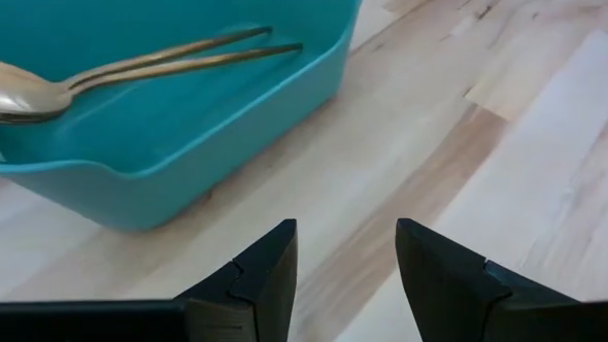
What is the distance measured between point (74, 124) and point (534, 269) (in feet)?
0.946

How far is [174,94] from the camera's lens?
0.243 meters

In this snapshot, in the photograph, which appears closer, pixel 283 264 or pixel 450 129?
pixel 283 264

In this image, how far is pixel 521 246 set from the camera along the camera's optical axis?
166 millimetres

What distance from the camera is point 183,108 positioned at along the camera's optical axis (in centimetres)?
23.5

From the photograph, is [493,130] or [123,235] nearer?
[123,235]

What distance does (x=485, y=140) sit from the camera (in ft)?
0.681

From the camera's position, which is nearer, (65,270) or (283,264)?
(283,264)

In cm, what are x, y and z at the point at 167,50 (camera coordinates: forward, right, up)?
(21.0, -8.4, 7.4)

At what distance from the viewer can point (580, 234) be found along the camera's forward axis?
0.550ft

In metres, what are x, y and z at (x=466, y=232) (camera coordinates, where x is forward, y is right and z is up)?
(0.173, 0.086, -0.033)

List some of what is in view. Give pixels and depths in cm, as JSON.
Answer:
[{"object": "teal bin", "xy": [190, 122], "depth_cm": 22.8}]

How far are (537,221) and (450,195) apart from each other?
4.6cm

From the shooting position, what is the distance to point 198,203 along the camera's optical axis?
7.52 inches

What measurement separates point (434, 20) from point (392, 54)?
0.212 ft

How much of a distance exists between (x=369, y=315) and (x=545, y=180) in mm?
132

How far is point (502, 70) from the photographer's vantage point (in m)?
0.246

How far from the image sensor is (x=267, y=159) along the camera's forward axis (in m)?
0.207
